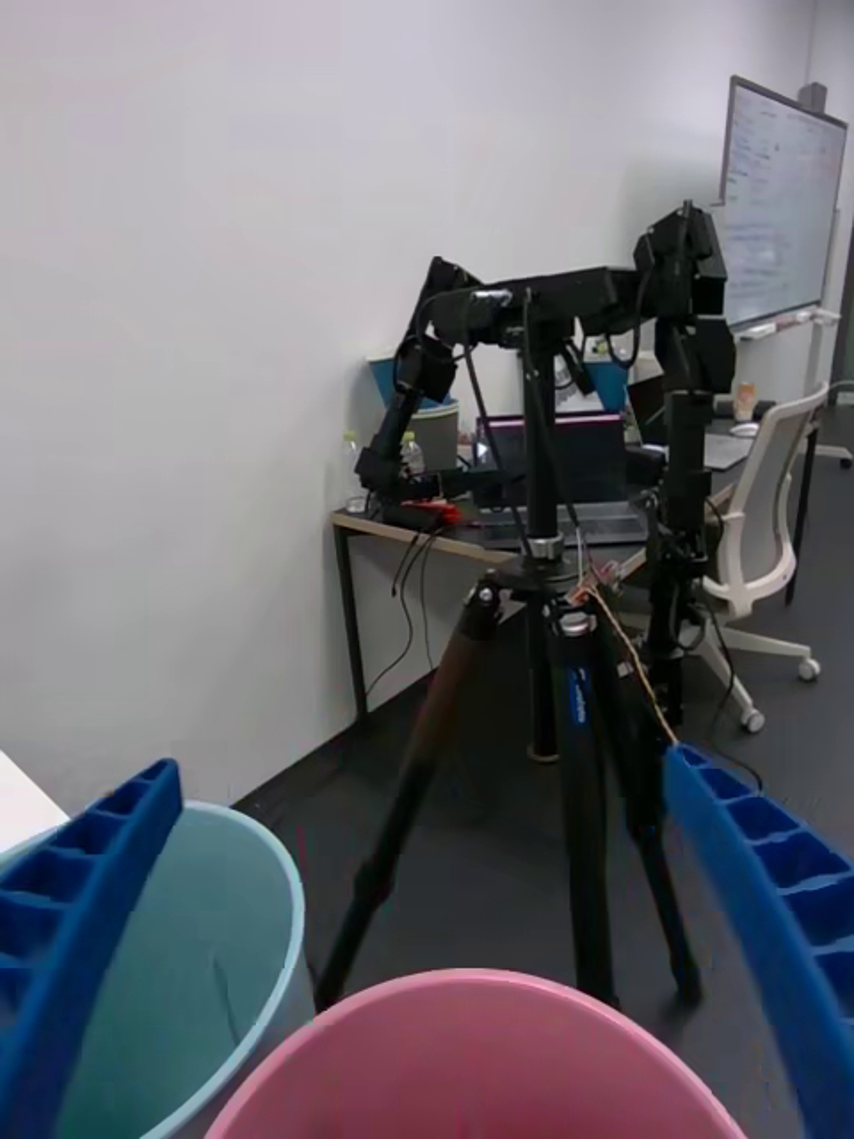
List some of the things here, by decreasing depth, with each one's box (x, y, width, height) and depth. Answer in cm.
1. whiteboard: [719, 77, 128, 249]; 302.5 cm
2. laptop: [628, 376, 126, 96]; 209.1 cm
3. white office chair: [697, 386, 130, 347]; 199.9 cm
4. clear plastic bottle: [342, 431, 25, 83]; 186.5 cm
5. laptop: [473, 413, 175, 137]; 168.4 cm
6. black tripod: [315, 340, 386, 671]; 68.4 cm
7. light blue bucket: [55, 803, 258, 336]; 35.6 cm
8. pink bucket: [208, 970, 536, 169]; 24.4 cm

